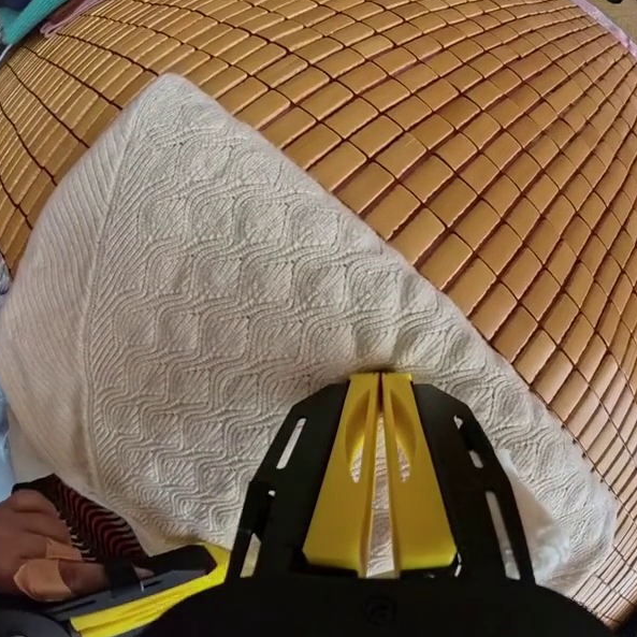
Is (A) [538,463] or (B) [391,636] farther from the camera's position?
(A) [538,463]

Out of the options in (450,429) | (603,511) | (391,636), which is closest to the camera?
(391,636)

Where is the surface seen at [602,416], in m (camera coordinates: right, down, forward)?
(0.216, 0.067, 0.154)

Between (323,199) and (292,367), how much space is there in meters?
0.08

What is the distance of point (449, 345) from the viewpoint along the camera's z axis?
5.09 inches

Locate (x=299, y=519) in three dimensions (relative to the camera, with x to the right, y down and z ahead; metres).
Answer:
(-0.006, 0.045, 0.060)

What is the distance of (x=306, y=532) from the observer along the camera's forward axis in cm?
5.7

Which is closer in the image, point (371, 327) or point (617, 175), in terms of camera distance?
point (371, 327)

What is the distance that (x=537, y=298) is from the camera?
168 millimetres

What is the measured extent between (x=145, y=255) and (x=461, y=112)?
232 mm

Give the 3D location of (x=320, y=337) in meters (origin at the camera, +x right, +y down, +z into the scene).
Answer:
(0.001, 0.009, 0.137)

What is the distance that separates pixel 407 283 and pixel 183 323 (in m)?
0.11

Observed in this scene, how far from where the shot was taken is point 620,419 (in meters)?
0.15

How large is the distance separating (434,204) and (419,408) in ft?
0.47

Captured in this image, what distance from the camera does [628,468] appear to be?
0.15 metres

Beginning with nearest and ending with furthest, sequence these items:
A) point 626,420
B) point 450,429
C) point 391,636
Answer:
point 391,636 < point 450,429 < point 626,420

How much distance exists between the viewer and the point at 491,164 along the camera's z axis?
184 mm

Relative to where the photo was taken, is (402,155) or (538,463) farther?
(402,155)

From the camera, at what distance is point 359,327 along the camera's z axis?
134 mm

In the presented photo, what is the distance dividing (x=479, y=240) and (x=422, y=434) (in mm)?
149

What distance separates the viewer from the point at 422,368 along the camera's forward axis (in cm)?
13.0

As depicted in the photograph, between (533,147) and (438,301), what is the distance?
0.18 m

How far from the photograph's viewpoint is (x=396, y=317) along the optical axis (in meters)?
0.13
